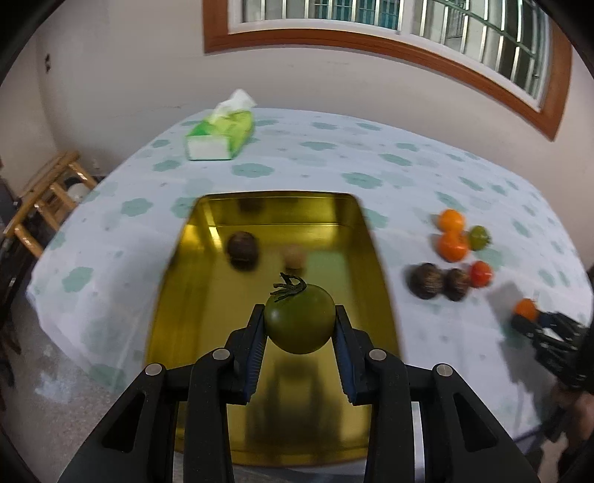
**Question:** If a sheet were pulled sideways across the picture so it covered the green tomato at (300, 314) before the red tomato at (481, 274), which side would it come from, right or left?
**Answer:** left

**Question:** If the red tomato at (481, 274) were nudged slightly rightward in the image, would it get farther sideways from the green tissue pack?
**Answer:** yes

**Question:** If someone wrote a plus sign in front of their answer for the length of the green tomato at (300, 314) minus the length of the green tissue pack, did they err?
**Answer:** yes

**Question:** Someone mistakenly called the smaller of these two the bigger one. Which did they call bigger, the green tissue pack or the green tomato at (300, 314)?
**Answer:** the green tomato

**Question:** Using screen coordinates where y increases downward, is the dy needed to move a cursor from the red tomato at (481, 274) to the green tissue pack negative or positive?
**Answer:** negative

